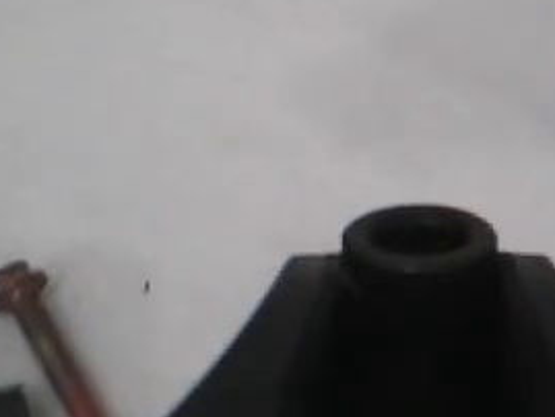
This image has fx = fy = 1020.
**Tell me if the black sleeve at pixel x=417, y=405 is farther away than pixel x=124, y=42.**
No.

**Tell me if pixel x=131, y=17 is farther away than pixel x=149, y=378.**
Yes.

**Check whether the distance from the camera to pixel x=157, y=81 is below 300 millimeters.**
No.

**Can you measure pixel x=485, y=166 to the black sleeve at pixel x=417, y=405?**
Roughly 295 millimeters in a straight line.

